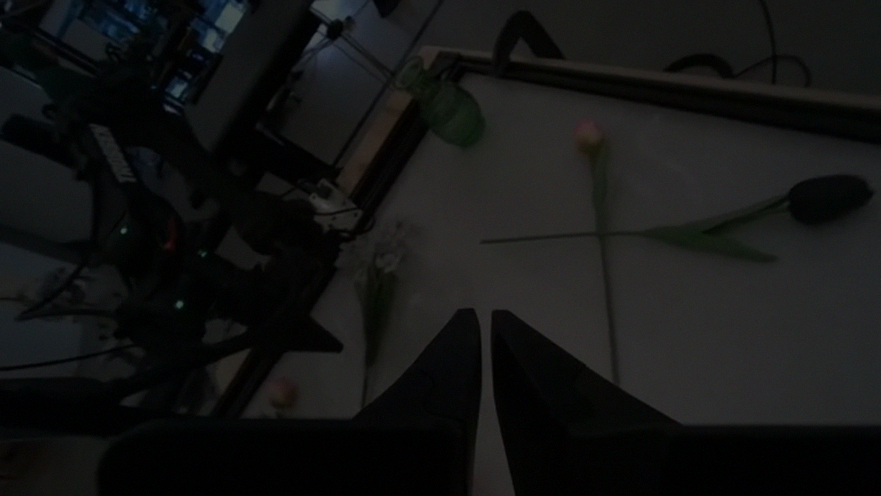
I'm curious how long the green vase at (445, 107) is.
13.8cm
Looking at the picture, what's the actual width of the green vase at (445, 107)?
6.7cm
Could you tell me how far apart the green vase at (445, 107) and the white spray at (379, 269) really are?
24.8cm
